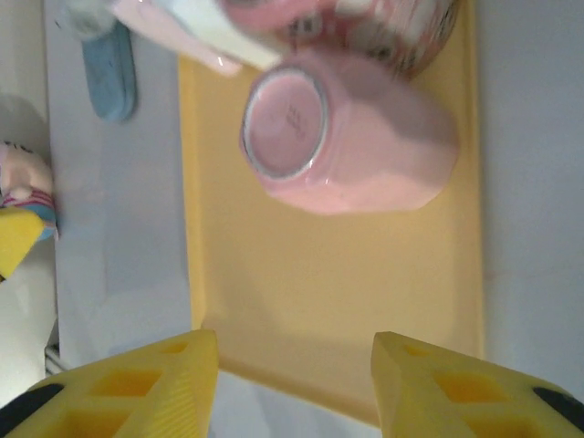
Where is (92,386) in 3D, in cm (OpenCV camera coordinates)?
(-3.5, 3.0, 6.4)

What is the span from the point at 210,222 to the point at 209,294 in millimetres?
73

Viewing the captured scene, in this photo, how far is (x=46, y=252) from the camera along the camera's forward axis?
2.276 feet

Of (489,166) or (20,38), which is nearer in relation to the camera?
(489,166)

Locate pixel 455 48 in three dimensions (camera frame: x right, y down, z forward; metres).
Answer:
(0.097, -0.100, 0.208)

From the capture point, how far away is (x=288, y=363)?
0.993 feet

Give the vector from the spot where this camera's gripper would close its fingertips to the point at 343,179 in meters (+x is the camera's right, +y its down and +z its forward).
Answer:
(0.020, -0.050, 0.053)

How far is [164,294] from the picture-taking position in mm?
421

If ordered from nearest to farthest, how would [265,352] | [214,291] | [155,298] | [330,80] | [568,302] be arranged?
[330,80] < [568,302] < [265,352] < [214,291] < [155,298]

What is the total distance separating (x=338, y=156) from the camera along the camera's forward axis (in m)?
0.140

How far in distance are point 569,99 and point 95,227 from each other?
1.841 ft

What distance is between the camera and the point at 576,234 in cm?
18.0

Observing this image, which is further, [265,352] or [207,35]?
[265,352]

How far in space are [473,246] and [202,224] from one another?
0.827 feet

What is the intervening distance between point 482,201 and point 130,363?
0.199 m

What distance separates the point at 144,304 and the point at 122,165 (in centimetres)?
18.2

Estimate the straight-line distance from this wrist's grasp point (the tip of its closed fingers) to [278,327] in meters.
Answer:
0.222

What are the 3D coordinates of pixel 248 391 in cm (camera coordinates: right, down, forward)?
(-4.0, 16.4, 34.0)

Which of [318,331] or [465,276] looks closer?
[465,276]

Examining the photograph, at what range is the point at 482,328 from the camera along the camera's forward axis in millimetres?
205

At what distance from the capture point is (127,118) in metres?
0.453

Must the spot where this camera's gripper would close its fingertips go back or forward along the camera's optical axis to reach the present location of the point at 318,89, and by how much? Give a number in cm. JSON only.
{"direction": "forward", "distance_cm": 4.5}

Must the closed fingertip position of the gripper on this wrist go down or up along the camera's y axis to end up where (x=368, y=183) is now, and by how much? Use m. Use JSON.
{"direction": "up", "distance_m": 0.049}

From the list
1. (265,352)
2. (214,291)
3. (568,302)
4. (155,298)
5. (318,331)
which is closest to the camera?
(568,302)

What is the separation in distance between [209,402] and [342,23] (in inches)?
6.11

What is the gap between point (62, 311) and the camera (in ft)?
2.089

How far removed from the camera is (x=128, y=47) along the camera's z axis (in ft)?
1.410
